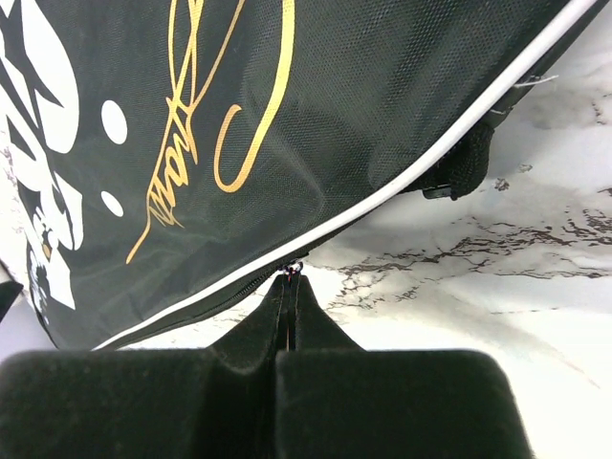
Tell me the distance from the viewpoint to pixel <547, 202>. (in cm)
The camera is 10.6 centimetres from pixel <547, 202>.

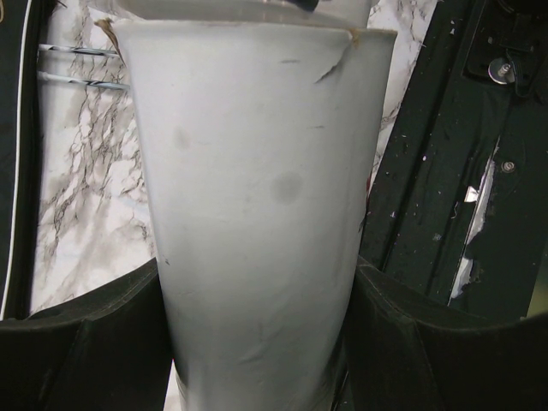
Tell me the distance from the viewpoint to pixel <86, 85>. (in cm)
The camera is 39.5 centimetres from pixel <86, 85>.

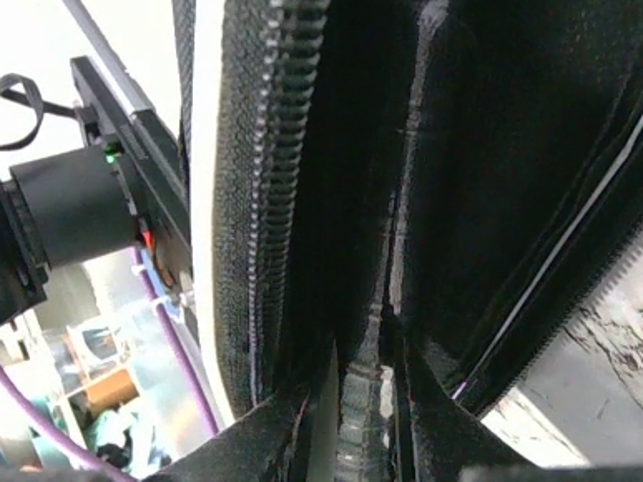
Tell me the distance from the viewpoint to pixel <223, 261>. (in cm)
The camera is 12.3 centimetres from pixel <223, 261>.

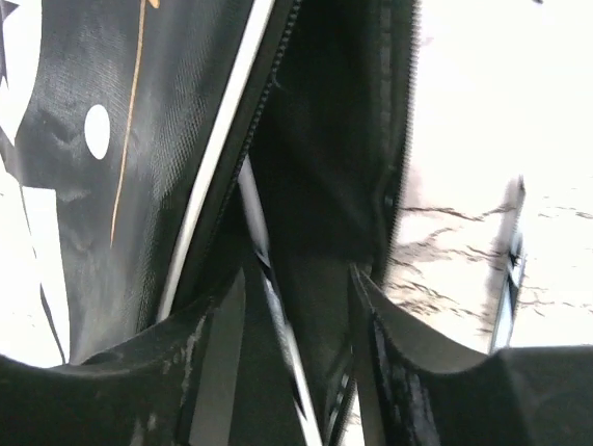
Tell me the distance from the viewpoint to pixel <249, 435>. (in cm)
The camera is 23.0 centimetres from pixel <249, 435>.

